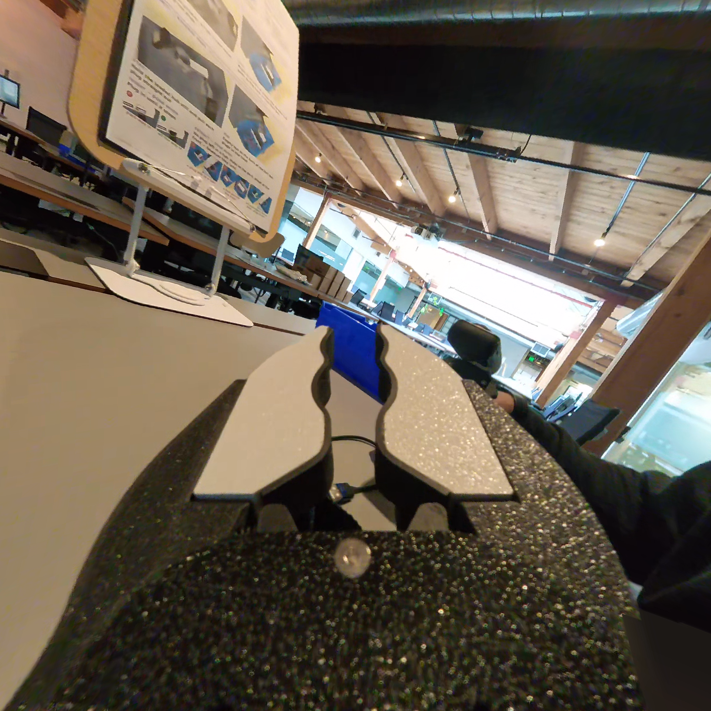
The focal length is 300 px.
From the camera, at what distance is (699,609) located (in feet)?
0.813

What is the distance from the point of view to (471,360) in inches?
11.06

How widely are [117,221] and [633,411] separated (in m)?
2.577

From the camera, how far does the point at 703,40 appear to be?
1.535 meters

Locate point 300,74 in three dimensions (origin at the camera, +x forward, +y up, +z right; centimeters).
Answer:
(306.7, 289.2, -56.2)

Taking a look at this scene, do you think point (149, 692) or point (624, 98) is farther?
point (624, 98)

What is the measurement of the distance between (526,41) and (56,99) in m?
6.861

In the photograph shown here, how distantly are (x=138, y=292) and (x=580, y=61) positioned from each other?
2.786 metres

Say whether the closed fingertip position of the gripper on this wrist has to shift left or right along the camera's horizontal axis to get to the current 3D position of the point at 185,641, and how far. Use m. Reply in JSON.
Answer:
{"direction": "left", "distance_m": 0.023}

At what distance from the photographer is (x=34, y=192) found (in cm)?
111.3

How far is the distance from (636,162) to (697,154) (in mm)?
2161

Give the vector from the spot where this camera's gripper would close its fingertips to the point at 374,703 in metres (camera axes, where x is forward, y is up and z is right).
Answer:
(-0.107, -0.053, 0.002)

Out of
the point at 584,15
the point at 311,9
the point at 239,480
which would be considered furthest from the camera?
the point at 311,9

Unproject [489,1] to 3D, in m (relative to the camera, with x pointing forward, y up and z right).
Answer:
(1.649, 1.958, 0.740)

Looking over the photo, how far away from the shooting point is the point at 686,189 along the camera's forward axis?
2578mm

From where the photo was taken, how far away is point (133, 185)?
6.284 ft

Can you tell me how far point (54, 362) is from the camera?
8.87 inches

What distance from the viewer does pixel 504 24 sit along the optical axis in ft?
6.478

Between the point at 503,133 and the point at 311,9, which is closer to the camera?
the point at 311,9

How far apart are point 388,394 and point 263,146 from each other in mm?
646

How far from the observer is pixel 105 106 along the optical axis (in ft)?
1.238

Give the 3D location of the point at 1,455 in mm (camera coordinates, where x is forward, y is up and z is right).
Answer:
(149, -50, -177)

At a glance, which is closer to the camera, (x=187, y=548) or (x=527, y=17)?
(x=187, y=548)

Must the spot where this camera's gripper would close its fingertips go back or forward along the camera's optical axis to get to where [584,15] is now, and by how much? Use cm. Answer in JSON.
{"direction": "forward", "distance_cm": 133.4}

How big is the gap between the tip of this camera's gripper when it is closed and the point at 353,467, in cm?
19.8

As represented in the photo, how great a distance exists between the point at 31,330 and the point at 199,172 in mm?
371

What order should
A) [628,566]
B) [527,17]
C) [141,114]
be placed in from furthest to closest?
1. [527,17]
2. [141,114]
3. [628,566]
